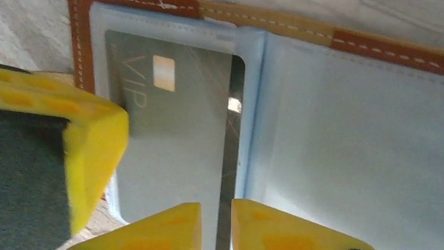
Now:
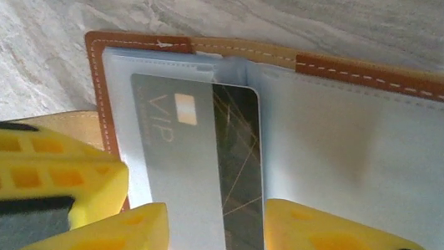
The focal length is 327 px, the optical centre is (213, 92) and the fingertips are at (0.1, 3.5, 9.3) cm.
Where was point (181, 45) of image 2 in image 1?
[188, 9]
